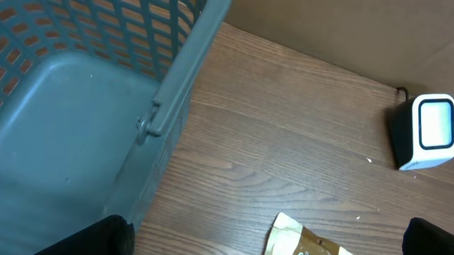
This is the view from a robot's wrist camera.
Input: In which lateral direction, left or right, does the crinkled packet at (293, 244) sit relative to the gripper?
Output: right
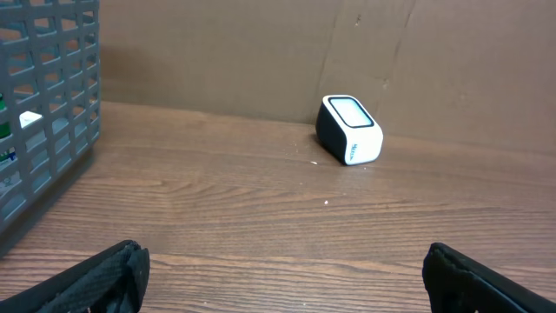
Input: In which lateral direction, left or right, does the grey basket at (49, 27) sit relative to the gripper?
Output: left
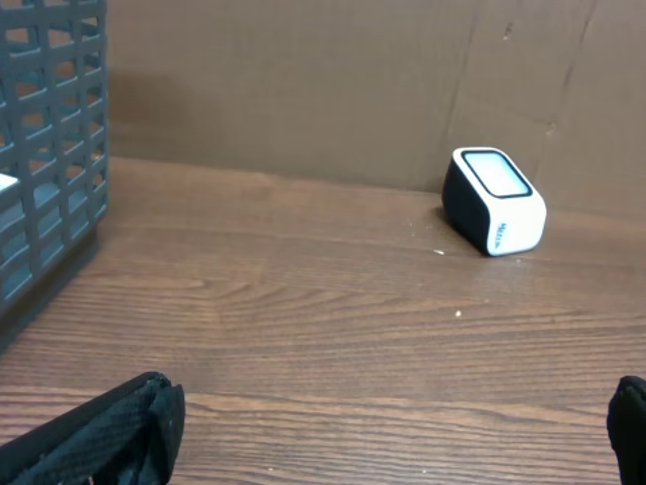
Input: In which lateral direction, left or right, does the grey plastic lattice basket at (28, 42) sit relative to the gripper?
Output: left
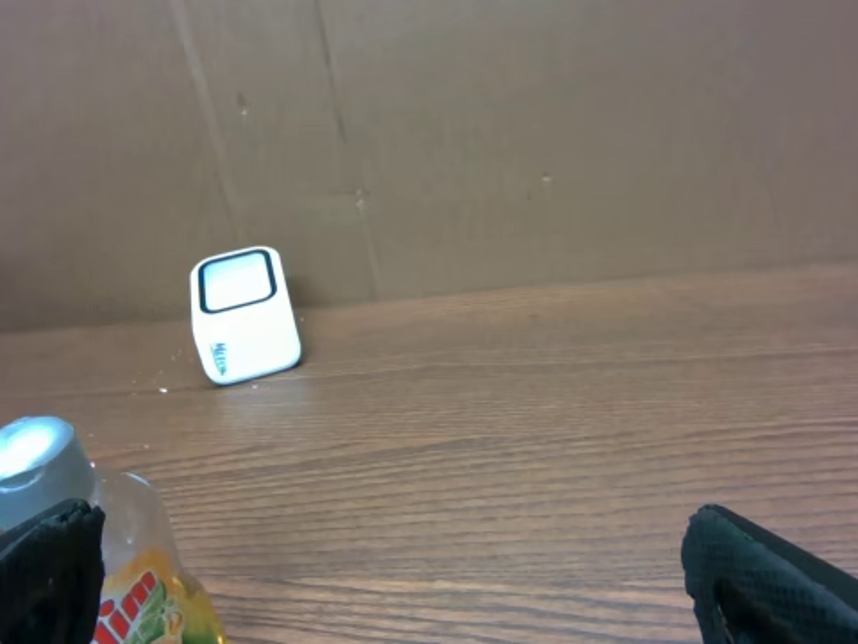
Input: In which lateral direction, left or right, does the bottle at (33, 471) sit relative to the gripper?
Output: left
